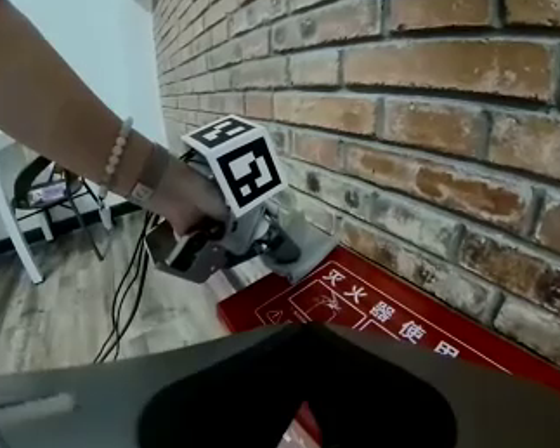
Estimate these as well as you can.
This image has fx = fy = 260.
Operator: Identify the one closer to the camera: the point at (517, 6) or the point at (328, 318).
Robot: Of the point at (328, 318) and the point at (517, 6), the one nearer the lens is the point at (517, 6).
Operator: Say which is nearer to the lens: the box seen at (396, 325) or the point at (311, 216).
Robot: Of the point at (311, 216) and the box seen at (396, 325), the one nearer the lens is the box seen at (396, 325).
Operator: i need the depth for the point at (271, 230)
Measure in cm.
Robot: Measured from the camera, the point at (271, 230) is 29.2cm away.
